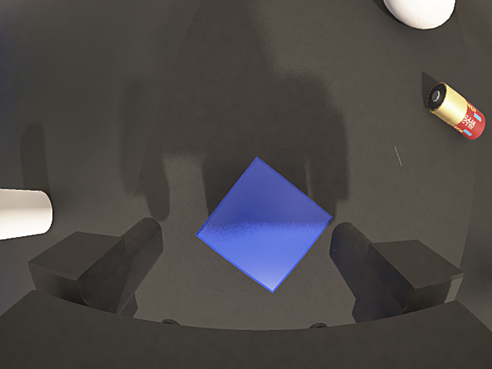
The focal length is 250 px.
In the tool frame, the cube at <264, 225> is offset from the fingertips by 0.008 m right, 0.016 m up and 0.016 m back.
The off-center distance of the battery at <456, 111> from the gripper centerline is 0.155 m right.
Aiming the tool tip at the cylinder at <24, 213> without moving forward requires 0.151 m left and 0.011 m up.
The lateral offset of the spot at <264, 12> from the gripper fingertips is 0.013 m right.
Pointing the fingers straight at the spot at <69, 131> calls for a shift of 0.138 m left and 0.064 m up.
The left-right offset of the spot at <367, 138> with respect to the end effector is 0.081 m right.
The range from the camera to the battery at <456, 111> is 0.128 m.
